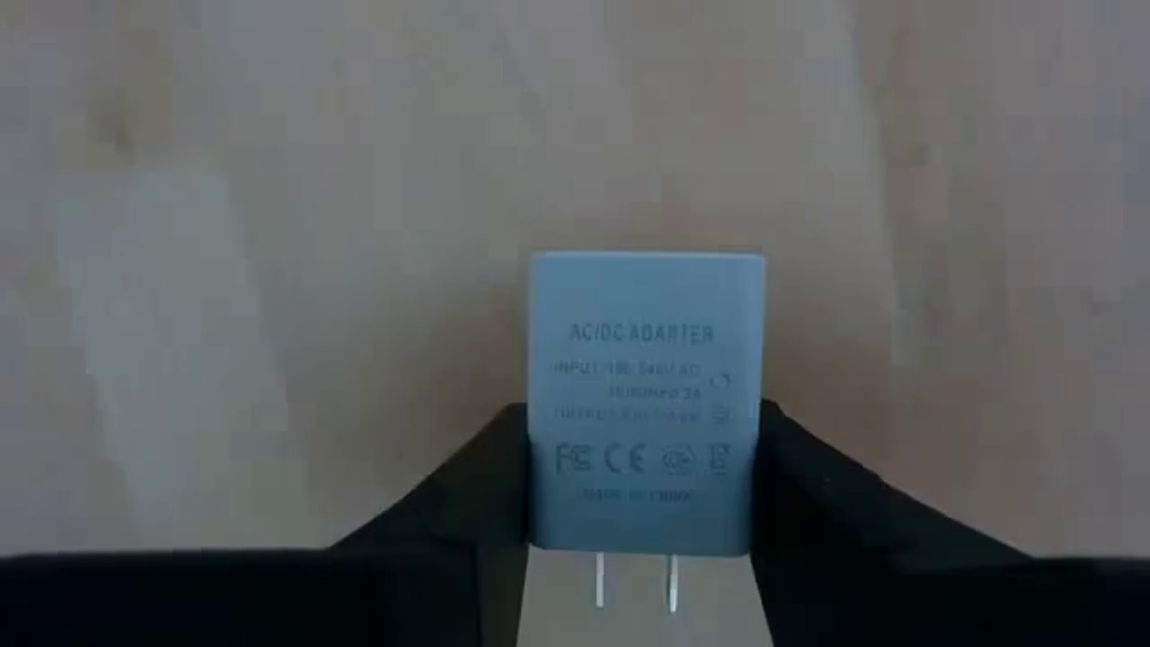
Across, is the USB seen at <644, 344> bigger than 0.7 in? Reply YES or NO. YES
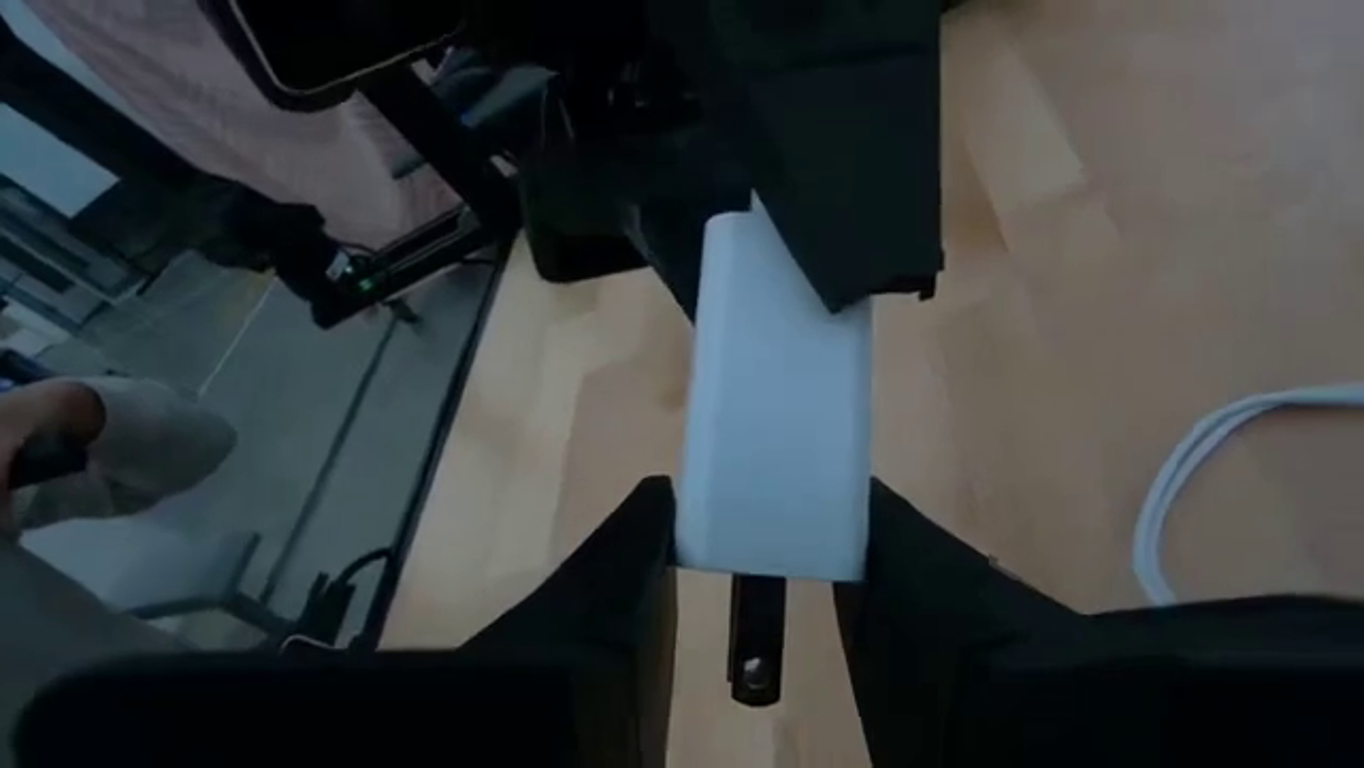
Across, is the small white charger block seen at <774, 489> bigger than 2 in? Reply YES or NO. NO
